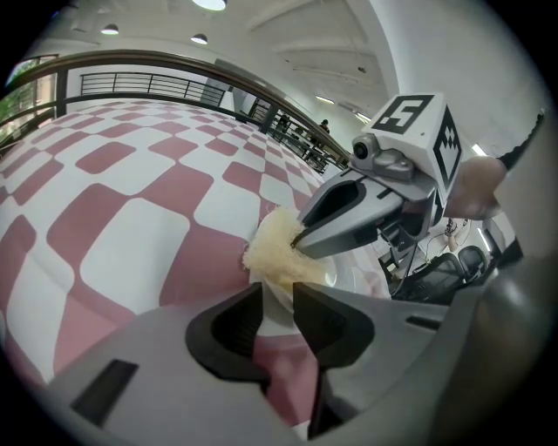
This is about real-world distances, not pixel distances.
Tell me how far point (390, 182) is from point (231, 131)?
45.8 cm

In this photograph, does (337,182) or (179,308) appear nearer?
(179,308)

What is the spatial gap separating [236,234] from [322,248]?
0.09 m

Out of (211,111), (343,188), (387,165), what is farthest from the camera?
(211,111)

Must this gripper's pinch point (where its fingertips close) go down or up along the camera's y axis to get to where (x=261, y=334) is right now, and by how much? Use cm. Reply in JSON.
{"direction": "down", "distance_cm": 3.5}

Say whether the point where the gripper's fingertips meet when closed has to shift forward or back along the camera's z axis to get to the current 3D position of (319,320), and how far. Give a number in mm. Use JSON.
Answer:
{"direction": "back", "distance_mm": 47}

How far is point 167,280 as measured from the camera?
74 mm

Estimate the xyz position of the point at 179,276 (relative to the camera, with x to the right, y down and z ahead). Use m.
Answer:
(-0.073, 0.043, 0.081)

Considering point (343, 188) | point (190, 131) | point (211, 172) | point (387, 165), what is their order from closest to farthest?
point (387, 165)
point (343, 188)
point (211, 172)
point (190, 131)

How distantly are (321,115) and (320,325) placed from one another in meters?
6.77

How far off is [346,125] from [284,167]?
20.102 ft

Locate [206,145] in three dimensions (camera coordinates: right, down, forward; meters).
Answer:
(-0.144, -0.154, 0.231)

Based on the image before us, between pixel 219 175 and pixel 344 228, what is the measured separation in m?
0.18

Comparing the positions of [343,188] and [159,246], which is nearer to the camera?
[159,246]

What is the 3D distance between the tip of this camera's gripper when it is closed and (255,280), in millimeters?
26

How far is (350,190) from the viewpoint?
0.422 feet

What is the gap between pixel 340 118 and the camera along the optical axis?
433.8 cm

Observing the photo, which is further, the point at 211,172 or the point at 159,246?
the point at 211,172

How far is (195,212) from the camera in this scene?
124mm

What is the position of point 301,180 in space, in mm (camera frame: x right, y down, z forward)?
(69, -110, 357)

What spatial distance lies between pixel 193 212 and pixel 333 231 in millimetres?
135

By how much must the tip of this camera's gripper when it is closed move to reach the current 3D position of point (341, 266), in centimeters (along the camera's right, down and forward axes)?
(8.7, 1.6, 6.6)

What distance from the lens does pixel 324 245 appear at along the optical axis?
0.11 m

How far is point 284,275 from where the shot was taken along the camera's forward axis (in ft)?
0.35

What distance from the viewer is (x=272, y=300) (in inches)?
4.14

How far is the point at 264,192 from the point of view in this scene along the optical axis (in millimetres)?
217

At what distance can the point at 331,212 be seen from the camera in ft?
0.48
